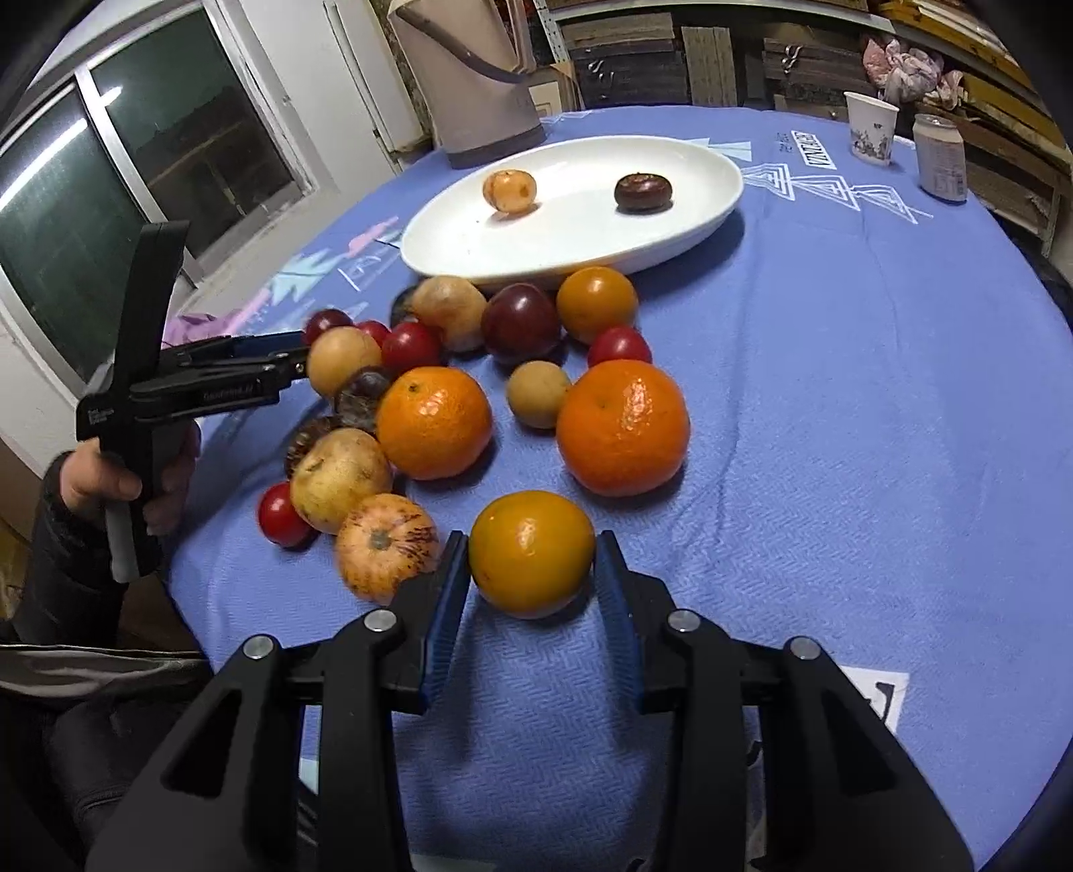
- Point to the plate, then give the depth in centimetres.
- 571,229, 26 cm
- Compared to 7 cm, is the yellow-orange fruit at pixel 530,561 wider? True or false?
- false
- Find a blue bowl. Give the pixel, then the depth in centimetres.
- I can't find the blue bowl in this picture.
